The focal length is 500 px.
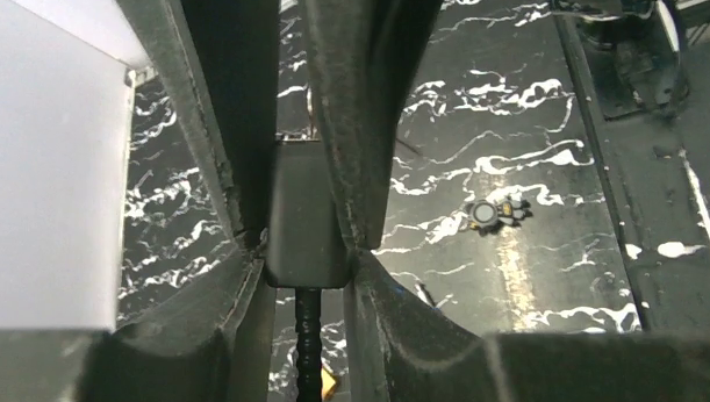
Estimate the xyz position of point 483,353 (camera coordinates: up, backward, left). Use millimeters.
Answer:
(-11, -39, -10)

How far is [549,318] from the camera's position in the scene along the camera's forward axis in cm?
47.9

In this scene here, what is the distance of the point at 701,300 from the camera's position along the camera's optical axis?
429mm

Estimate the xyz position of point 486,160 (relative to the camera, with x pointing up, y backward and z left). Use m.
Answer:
(0.043, -0.546, -0.139)

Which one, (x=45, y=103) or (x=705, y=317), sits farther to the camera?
(x=45, y=103)

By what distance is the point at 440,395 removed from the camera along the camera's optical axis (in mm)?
47

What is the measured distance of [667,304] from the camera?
44.0 centimetres

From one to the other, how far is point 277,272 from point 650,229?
451 millimetres

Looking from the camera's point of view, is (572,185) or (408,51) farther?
(572,185)

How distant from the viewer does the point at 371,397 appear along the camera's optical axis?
0.269 ft

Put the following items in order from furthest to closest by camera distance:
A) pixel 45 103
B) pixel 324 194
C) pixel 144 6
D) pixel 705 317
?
pixel 45 103
pixel 705 317
pixel 324 194
pixel 144 6

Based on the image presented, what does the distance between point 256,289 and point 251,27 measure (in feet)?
0.180

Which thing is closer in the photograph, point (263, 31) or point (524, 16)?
point (263, 31)

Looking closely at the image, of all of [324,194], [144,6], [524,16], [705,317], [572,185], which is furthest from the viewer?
[524,16]

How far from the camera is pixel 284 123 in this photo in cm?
70.3

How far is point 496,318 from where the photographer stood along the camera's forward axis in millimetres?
502

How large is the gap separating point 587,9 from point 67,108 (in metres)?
0.780

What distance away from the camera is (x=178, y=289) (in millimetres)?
727

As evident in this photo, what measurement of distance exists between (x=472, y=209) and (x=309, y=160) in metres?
0.437

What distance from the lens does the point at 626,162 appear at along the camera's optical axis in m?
0.482

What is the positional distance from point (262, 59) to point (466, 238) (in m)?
0.455

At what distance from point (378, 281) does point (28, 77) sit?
0.867 metres

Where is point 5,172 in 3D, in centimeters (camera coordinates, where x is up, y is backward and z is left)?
(4.1, -69.3, 51.3)
